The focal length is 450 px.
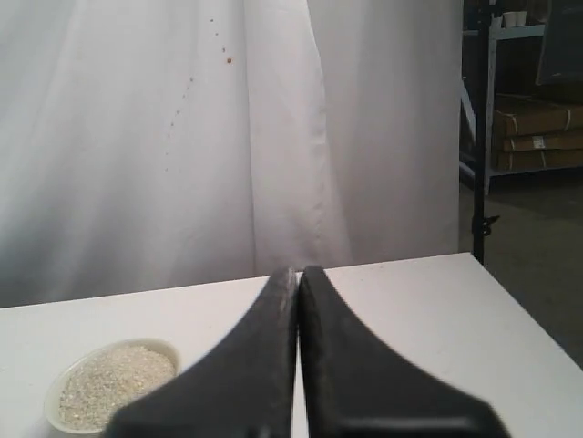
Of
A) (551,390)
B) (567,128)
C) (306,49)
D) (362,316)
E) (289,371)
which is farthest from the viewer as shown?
(567,128)

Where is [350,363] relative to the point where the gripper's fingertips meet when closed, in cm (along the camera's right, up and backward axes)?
(0.8, 0.8, 4.9)

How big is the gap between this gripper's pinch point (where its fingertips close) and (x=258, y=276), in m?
0.800

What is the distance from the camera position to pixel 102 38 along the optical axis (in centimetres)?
77.6

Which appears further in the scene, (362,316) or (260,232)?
(260,232)

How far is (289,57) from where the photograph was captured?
2.476ft

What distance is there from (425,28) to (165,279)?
0.676m

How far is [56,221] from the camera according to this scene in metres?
0.852

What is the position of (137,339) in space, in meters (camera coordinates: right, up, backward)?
(-0.169, -0.154, -0.496)

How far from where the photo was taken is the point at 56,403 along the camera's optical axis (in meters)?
0.429

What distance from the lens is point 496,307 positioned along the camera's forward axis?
0.580 meters

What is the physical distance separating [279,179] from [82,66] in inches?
15.47

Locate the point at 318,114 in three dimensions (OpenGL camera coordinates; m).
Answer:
(0.048, 0.150, -0.791)

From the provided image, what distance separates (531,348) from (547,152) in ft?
8.714

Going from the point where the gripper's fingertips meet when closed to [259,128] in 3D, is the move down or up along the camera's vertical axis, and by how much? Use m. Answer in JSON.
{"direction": "up", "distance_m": 0.161}

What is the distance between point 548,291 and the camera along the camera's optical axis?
5.826 feet

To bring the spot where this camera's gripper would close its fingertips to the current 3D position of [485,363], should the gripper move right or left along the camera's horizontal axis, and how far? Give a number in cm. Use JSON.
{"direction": "right", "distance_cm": 20.8}

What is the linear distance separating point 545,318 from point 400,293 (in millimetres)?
1273

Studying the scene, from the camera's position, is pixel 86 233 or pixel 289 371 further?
pixel 86 233

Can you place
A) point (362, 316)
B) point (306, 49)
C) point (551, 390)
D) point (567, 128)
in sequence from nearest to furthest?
point (551, 390), point (362, 316), point (306, 49), point (567, 128)

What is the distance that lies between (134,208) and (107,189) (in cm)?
5.9

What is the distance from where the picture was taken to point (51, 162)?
820 mm

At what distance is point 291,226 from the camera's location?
0.840 meters

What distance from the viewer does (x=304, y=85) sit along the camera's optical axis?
771mm

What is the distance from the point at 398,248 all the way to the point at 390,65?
34.8 centimetres

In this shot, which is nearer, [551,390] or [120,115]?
[551,390]

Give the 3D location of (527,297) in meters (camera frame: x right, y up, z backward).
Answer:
(0.915, -0.375, -1.751)
